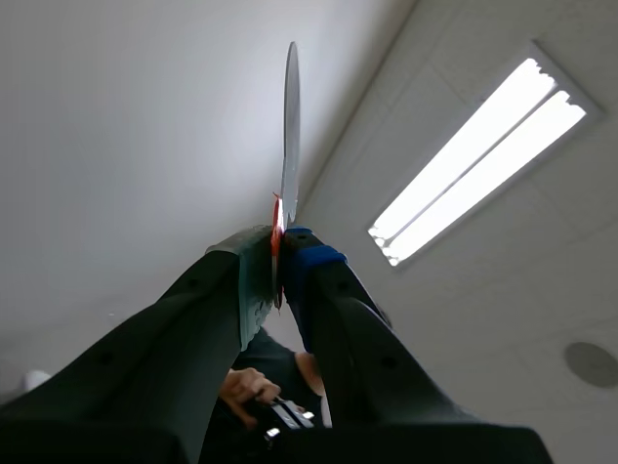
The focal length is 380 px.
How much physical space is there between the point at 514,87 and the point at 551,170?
11.48 inches

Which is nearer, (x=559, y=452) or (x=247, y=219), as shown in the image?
(x=559, y=452)

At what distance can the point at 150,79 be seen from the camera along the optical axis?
110.8 cm

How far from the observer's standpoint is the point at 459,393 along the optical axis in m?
2.022

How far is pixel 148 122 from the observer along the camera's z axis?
4.060 feet

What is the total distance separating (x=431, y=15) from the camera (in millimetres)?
1319

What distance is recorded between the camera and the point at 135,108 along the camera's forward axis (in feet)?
3.825

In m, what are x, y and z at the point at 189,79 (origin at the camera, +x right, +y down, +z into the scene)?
(-0.368, -0.471, 1.178)

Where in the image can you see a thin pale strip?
(290, 135)

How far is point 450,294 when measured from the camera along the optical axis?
178.1 cm

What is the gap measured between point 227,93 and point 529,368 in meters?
1.636

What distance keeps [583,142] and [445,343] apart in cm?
119.5

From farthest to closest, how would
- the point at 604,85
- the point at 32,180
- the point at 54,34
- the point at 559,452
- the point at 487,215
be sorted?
the point at 559,452
the point at 487,215
the point at 32,180
the point at 604,85
the point at 54,34

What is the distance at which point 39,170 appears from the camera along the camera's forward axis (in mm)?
1179

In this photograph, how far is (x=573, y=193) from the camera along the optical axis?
1178mm

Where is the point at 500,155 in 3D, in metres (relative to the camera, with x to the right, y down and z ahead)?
(0.667, -0.265, 1.310)

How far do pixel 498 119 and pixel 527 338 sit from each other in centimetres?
89.8

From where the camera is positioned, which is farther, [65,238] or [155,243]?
[155,243]
